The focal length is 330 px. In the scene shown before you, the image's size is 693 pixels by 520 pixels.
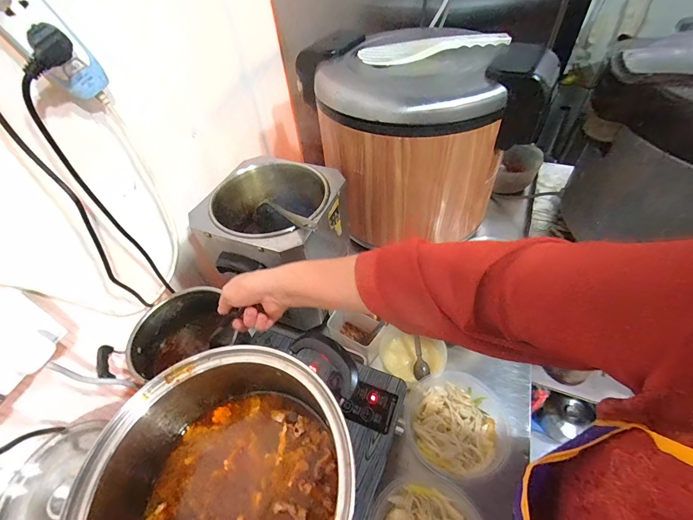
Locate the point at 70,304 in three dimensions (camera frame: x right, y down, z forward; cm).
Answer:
(-40.2, 6.4, 47.9)

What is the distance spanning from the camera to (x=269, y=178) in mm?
622

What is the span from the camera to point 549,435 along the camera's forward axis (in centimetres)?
122.0

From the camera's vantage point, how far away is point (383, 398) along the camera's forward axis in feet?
1.66

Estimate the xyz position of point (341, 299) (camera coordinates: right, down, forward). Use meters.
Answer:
(-0.006, 0.043, 0.359)

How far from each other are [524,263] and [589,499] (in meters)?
0.17

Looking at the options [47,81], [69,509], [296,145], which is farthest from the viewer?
[296,145]

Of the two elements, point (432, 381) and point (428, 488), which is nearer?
point (428, 488)

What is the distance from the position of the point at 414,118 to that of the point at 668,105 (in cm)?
36.1

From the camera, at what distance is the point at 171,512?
40.4 centimetres

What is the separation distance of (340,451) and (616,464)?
0.760ft

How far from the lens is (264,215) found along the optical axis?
66.7 centimetres

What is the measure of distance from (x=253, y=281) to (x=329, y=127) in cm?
36.1

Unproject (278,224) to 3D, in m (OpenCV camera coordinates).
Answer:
(-0.139, -0.074, 0.677)

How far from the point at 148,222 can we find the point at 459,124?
550 millimetres

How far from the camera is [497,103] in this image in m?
0.51

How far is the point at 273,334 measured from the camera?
23.45 inches

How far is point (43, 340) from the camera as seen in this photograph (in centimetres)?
38.6

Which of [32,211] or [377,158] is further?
[377,158]

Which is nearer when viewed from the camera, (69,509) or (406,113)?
(69,509)

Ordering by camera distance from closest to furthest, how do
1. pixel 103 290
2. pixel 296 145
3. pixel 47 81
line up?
pixel 47 81 < pixel 103 290 < pixel 296 145

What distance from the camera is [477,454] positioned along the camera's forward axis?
1.511ft

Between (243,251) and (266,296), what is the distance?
0.14m
